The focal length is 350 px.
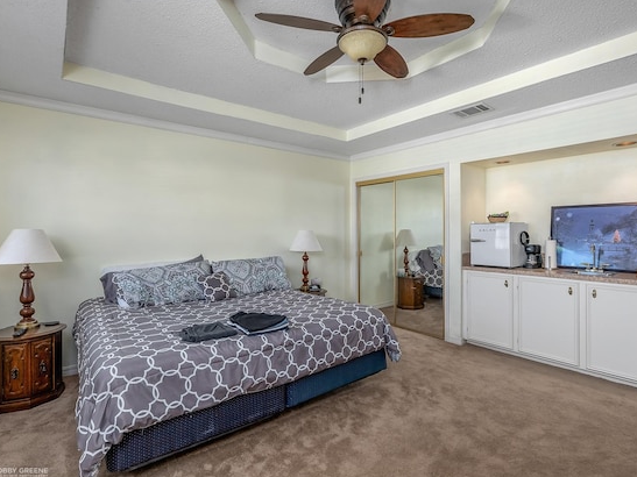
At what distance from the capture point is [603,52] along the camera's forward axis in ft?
7.76

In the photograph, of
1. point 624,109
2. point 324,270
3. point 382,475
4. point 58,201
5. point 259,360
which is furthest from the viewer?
point 324,270

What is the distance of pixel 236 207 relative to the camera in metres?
4.36

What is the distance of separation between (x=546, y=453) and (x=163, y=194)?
12.9 feet

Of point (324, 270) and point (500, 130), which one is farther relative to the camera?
point (324, 270)

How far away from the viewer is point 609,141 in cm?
291

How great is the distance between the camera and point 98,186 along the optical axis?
11.5ft

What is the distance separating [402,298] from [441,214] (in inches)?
51.9

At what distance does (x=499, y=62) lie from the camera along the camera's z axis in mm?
2658

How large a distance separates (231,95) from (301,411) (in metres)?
2.87

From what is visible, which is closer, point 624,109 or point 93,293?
point 624,109

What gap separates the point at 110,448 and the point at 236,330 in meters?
0.88

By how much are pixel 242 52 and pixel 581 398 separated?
12.1 ft

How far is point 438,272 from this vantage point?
4.29m

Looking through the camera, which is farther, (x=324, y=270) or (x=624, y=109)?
(x=324, y=270)

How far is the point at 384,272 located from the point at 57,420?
379cm

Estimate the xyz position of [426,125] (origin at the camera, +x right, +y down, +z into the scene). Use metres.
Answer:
(1.20, -1.25, 3.80)

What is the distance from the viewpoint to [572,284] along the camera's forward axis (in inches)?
122

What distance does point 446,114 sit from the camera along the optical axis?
3.45 m

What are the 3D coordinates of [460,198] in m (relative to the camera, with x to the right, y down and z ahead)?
(1.65, -0.46, 3.96)

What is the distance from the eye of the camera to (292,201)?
15.9 ft

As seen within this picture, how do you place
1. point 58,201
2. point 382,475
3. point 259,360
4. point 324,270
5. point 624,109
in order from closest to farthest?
point 382,475 < point 259,360 < point 624,109 < point 58,201 < point 324,270

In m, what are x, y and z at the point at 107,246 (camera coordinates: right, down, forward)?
(-2.06, 0.07, 3.55)
